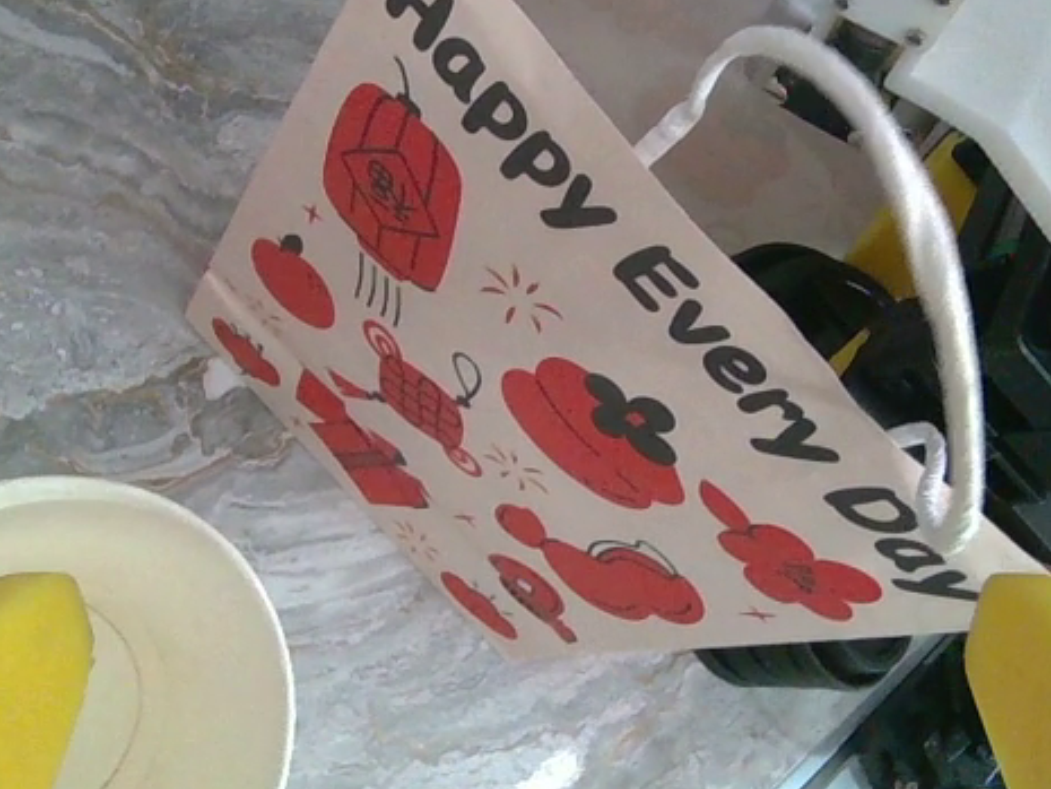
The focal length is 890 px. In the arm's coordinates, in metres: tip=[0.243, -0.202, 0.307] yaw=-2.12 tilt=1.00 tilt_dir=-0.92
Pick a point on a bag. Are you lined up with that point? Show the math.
Bag: at (500, 322)
Going straight down, the gripper lands at: (281, 668)
Gap right in the picture ≈ 0.050 m
Gap up in the picture ≈ 0.086 m
Picture right, in the arm's axes = (cos(yaw), sin(yaw)) = (cos(-2.12), sin(-2.12)) = (-0.522, -0.853)
Picture up, in the arm's axes = (-sin(yaw), cos(yaw)) = (0.853, -0.522)
Move = gap right × picture right + gap up × picture up = 0.050 × (-0.522, -0.853) + 0.086 × (0.853, -0.522) = (0.047, -0.088) m
Goal = tip + move = (0.243, -0.202) + (0.047, -0.088) = (0.290, -0.290) m
Distance to move = √(0.047² + (-0.088)²) = 0.100 m
Lined up (within 0.02 m)? 0.100 ≥ 0.02, so no
